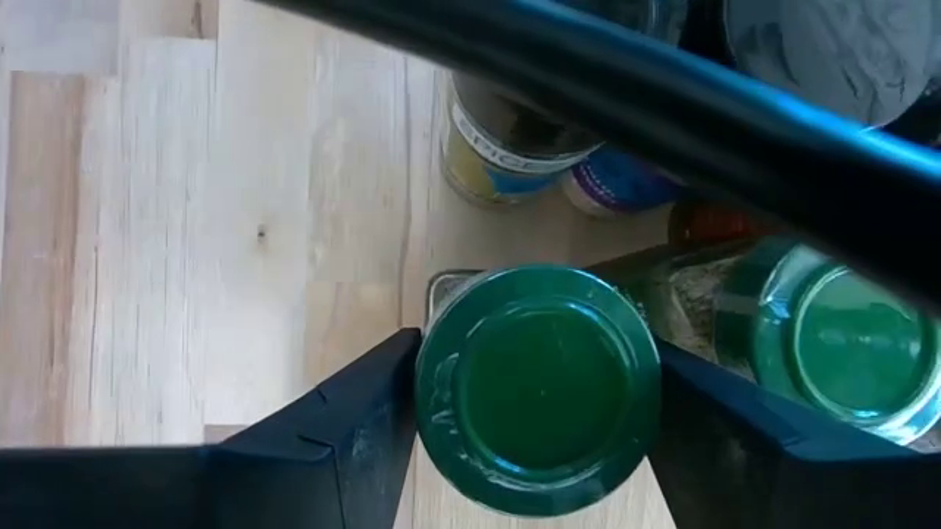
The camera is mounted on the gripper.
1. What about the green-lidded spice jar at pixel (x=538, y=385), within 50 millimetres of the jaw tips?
yep
